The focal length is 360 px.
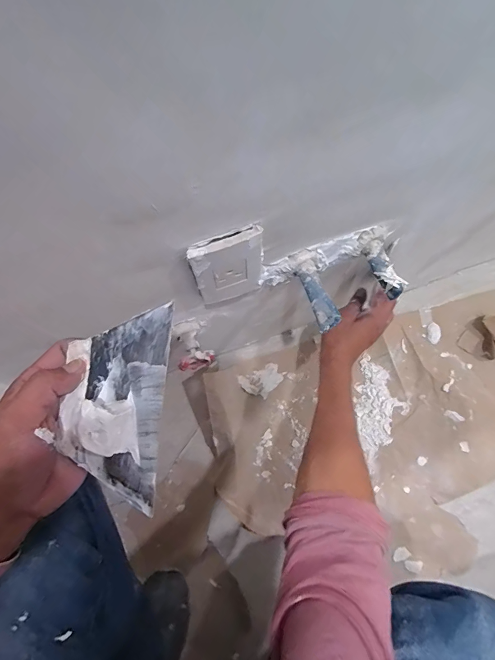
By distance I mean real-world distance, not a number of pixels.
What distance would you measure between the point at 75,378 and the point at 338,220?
296mm

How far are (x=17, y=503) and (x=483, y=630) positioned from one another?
36.4cm

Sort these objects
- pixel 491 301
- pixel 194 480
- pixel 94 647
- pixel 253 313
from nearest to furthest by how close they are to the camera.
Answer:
pixel 94 647, pixel 253 313, pixel 194 480, pixel 491 301

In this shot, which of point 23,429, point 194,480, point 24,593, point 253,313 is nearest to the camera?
point 23,429

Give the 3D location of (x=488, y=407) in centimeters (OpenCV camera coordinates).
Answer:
(43.5, 14.0, 64.2)

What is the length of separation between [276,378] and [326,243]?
0.348 meters

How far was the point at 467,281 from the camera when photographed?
0.748 meters

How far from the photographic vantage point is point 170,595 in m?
0.581

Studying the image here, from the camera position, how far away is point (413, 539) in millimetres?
609

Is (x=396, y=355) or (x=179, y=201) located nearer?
(x=179, y=201)

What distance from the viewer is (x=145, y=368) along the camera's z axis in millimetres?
256

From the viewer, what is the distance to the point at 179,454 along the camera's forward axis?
67.5 centimetres

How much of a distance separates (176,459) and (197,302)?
363 millimetres

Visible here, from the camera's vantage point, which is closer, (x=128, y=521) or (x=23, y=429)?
(x=23, y=429)

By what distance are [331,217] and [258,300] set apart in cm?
17.1

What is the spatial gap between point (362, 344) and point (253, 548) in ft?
1.358

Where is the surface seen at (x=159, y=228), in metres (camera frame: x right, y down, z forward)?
(-0.069, -0.080, 0.282)

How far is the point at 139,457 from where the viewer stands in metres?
0.245

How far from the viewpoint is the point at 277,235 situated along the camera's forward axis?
0.358m

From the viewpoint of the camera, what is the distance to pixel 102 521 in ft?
1.222

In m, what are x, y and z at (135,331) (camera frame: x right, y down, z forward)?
(-0.083, 0.001, 0.265)

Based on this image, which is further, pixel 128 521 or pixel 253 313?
pixel 128 521

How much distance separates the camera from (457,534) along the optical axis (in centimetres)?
60.3
